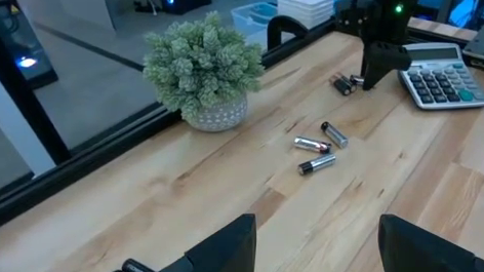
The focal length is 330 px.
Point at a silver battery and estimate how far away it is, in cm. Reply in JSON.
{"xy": [330, 130], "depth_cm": 46.8}
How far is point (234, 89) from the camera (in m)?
0.425
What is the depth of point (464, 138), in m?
0.475
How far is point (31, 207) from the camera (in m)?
0.381
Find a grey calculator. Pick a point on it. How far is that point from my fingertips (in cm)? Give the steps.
Where the fingertips would meet: pixel (318, 234), depth ~ 11.0 cm
Grey calculator: pixel (440, 81), depth ~ 55.1 cm
Forward = object depth - fingertip depth = 55.1 - 11.0 = 44.1 cm
Right of the fingertips ~ 24.5 cm
Down from the fingertips ~ -17.6 cm
Total distance = sqrt(forward**2 + right**2 + down**2) = sqrt(44.1**2 + 24.5**2 + (-17.6)**2) = 53.4 cm
